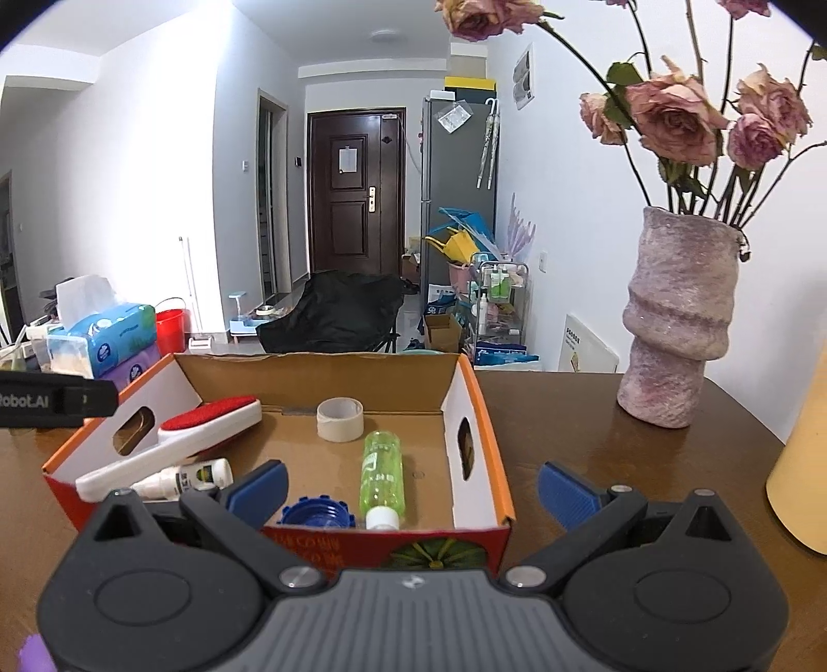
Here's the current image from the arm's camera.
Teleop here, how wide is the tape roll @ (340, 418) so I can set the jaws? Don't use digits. four centimetres
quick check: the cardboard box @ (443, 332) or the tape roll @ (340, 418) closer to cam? the tape roll
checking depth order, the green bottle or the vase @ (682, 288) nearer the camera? the green bottle
